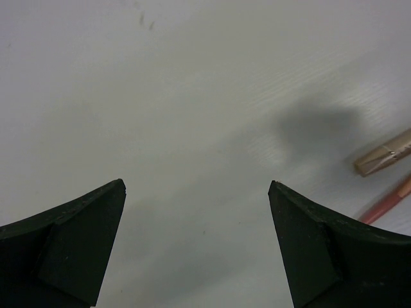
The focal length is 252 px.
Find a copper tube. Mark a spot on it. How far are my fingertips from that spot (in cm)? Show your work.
Where the fingertips would meet: pixel (196, 185), depth ~ 14.9 cm
Copper tube: pixel (385, 153), depth ~ 25.2 cm
Forward = object depth - fingertip depth = 25.2 - 14.9 = 10.3 cm
Right of the fingertips ~ 18.7 cm
Down from the fingertips ~ -2.0 cm
Distance = sqrt(forward**2 + right**2 + down**2) = sqrt(10.3**2 + 18.7**2 + (-2.0)**2) = 21.4 cm
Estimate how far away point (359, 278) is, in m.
0.063
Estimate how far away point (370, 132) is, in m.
0.267
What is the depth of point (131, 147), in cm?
30.6
